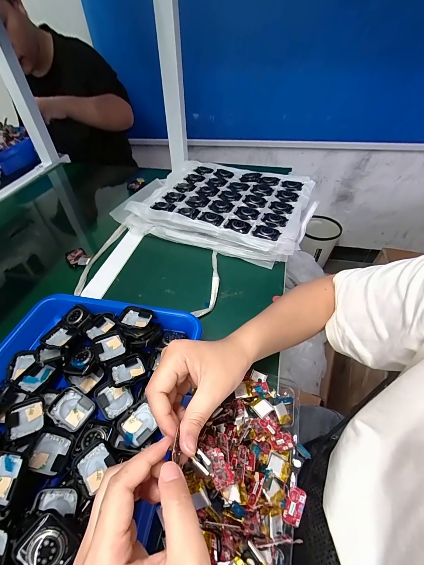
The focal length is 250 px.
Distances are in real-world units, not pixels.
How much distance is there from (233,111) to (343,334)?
0.939 metres

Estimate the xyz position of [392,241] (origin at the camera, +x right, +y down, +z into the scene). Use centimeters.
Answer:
(82.8, -16.9, 123.9)

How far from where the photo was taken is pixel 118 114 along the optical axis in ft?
2.909

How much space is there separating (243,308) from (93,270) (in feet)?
0.934

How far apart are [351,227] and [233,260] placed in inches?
37.55

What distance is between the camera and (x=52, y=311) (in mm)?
363

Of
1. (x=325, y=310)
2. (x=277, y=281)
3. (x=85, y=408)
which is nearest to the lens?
(x=85, y=408)

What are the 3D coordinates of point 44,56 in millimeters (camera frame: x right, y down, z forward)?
(-577, -761, 943)

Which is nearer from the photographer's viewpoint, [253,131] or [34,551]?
[34,551]

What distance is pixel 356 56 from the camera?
2.295 ft

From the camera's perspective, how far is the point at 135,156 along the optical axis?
1.165m

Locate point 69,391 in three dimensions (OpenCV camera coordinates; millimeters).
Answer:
(-162, 126, 266)

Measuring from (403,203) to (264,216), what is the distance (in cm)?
93.3

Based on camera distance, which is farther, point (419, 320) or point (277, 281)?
point (277, 281)

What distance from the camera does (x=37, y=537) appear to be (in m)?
0.161

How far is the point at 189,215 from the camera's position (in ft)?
1.658

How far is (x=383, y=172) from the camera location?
1.006m

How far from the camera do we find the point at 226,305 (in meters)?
0.403

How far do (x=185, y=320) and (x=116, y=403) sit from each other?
0.430 feet

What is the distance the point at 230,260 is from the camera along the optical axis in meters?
0.479

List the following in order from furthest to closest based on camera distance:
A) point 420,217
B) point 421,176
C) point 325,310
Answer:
1. point 420,217
2. point 421,176
3. point 325,310

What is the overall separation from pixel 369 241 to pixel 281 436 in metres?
1.243
